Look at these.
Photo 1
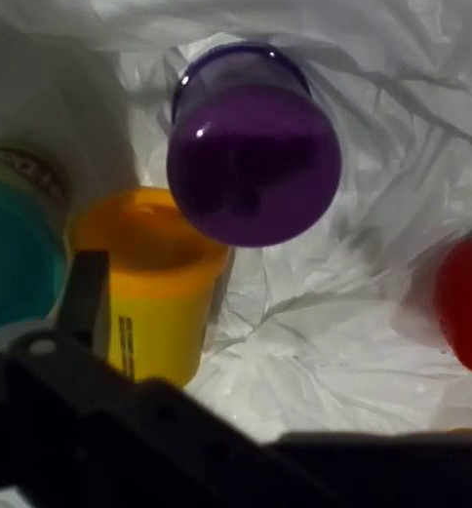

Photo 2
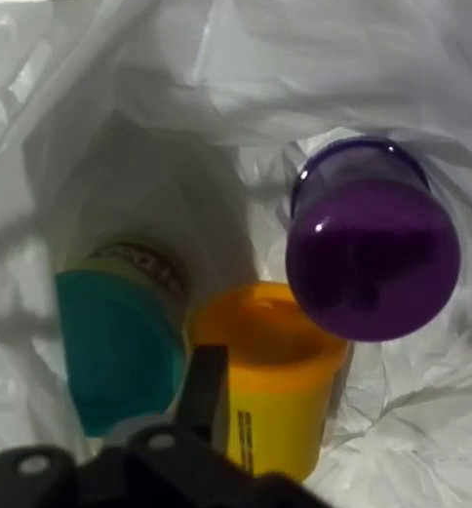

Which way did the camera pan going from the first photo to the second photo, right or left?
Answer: left
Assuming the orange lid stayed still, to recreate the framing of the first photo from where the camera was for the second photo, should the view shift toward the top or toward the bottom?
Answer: toward the bottom
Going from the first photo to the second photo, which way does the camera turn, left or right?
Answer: left
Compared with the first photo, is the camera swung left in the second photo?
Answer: yes
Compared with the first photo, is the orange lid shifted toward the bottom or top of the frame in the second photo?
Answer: bottom
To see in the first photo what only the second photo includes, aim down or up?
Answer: up
